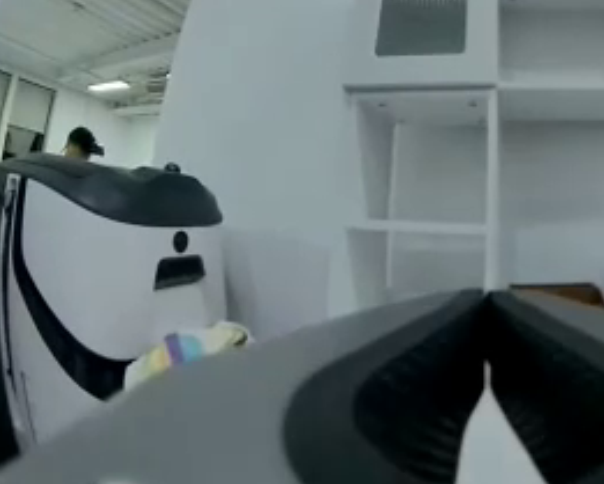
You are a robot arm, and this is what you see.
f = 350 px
Need depth of the shelf at (586, 15) from the camera. Roughly is fine. About 55 centimeters.
Compute the depth of point (507, 116) in camera coordinates. Roughly is fine. About 69 centimeters.
Which is closest to the camera between point (531, 56) and point (274, 12)? Point (531, 56).
distance the shelf at (586, 15) and point (507, 116)
Roughly is fine. About 38 centimeters.
Depth-wise, which is further back, point (332, 339) or point (588, 184)? Point (588, 184).
Point (531, 56) to point (445, 195), how far? Roughly is fine. About 44 centimeters.
Report the depth value at point (445, 195). Roughly is fine. About 85 centimeters.
